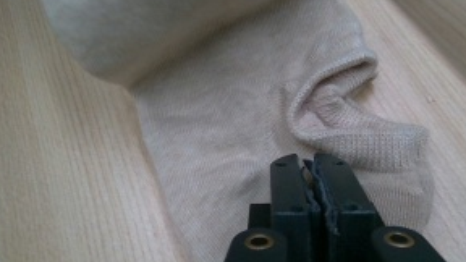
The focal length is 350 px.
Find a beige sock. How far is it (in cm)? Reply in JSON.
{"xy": [230, 42], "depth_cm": 12.1}
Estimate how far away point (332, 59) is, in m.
0.110
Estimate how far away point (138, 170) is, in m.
0.126
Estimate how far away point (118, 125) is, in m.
0.135
